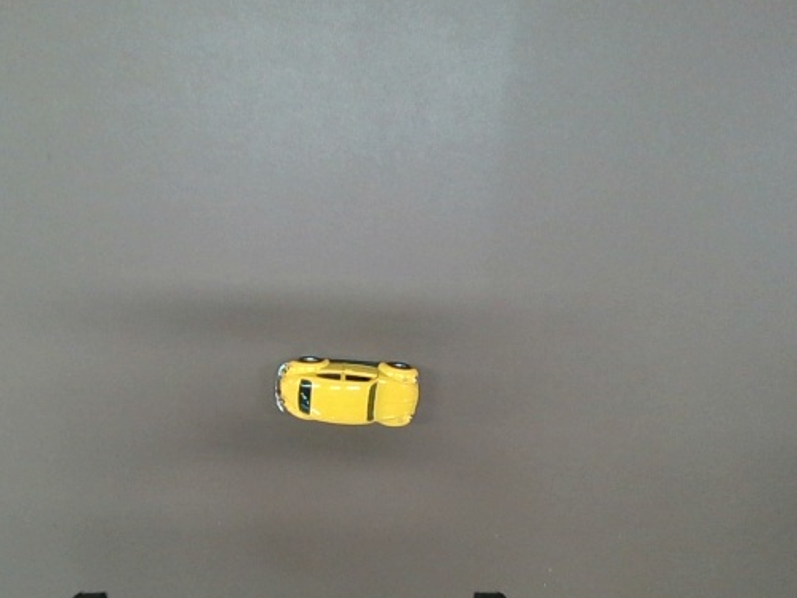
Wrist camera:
(1) how long the car in real life
In mm, please. No need to be exact.
Solution: around 107 mm
(2) To pick up the car, how wide is it across? In mm, please. No need to be exact.
Solution: Probably around 48 mm.
